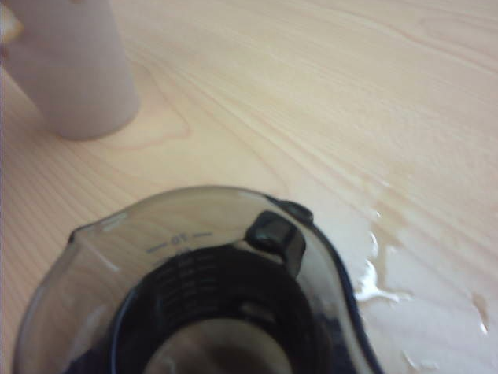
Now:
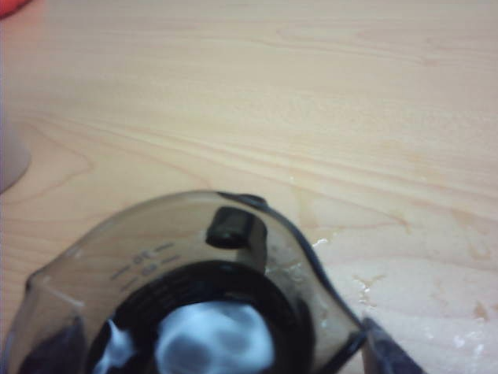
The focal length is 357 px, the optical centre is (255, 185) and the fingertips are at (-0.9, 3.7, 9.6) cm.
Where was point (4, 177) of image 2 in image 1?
[112, 121]
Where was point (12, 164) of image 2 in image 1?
[121, 107]
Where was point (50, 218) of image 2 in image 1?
[139, 175]
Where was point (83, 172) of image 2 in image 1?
[179, 137]
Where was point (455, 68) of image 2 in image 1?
out of view
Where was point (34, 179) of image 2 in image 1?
[136, 130]
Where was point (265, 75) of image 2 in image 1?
[389, 76]
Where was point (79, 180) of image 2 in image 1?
[174, 144]
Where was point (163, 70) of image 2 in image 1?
[284, 41]
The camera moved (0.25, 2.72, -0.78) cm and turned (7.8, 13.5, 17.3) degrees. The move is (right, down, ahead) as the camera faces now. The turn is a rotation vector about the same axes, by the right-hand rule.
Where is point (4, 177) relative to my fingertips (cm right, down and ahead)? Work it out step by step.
Same point in image 1: (112, 121)
Lens distortion: small
Corrected for the turn = (112, 121) rotated by (-7.8, -13.5, -17.3) degrees = (-3, 229)
Parallax in y = 229 − 177 = 52 px
Pixels from centre = 229 − 185 = 44 px
Depth = (focal length × move down − pixels from centre × move ahead) / parallax = (357 × 2.72 − 44 × (-0.78)) / 52 = (971.04 − (-34.32)) / 52 = 1005.36 / 52 = 19.3 cm
Right of the camera = (x − centre x) × depth / focal length = (4 − 255) × 19.3 / 357 = -13.6 cm
Down from the camera = (y − centre y) × depth / focal length = (177 − 185) × 19.3 / 357 = -0.4 cm
From the fingertips = (right, down, depth) − fingertips = (-13.6, -0.4, 19.3) − (-0.9, 3.7, 9.6) = (-12.7, -4.1, 9.7) cm
Would closing now pinch that exact spot? no
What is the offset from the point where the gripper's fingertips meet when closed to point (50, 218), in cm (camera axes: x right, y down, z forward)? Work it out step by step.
Same point in image 1: (139, 175)
Lens distortion: small
Corrected for the turn = (139, 175) rotated by (-7.8, -13.5, -17.3) degrees = (46, 278)
Parallax in y = 278 − 218 = 60 px
Pixels from centre = 278 − 185 = 93 px
Depth = (focal length × move down − pixels from centre × move ahead) / parallax = (357 × 2.72 − 93 × (-0.78)) / 60 = (971.04 − (-72.54)) / 60 = 1043.58 / 60 = 17.4 cm
Right of the camera = (x − centre x) × depth / focal length = (50 − 255) × 17.4 / 357 = -10.0 cm
Down from the camera = (y − centre y) × depth / focal length = (218 − 185) × 17.4 / 357 = 1.6 cm
From the fingertips = (right, down, depth) − fingertips = (-10.0, 1.6, 17.4) − (-0.9, 3.7, 9.6) = (-9.1, -2.1, 7.8) cm
Would closing now pinch that exact spot? no
